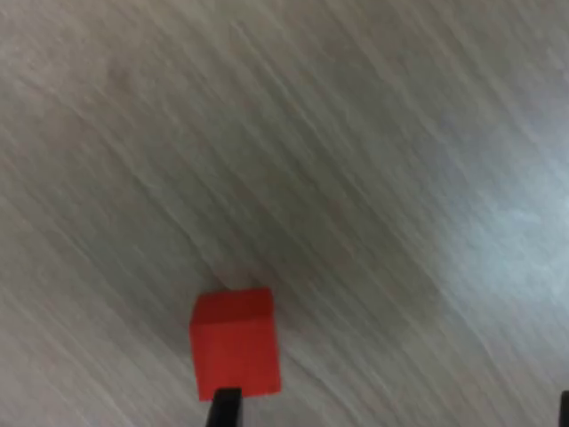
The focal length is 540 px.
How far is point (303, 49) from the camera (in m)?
0.171
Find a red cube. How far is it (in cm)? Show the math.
Location: (232, 325)
Opposite edges: (192, 347), (276, 340)
Apparent span = sqrt((276 - 192)^2 + (347 - 340)^2) = 84 px
Physical span ≈ 2.5 cm
Depth = focal length * physical span / apparent span = 540 * 2.5 / 84 = 16.1 cm
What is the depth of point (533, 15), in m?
0.170
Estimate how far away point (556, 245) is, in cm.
18.6
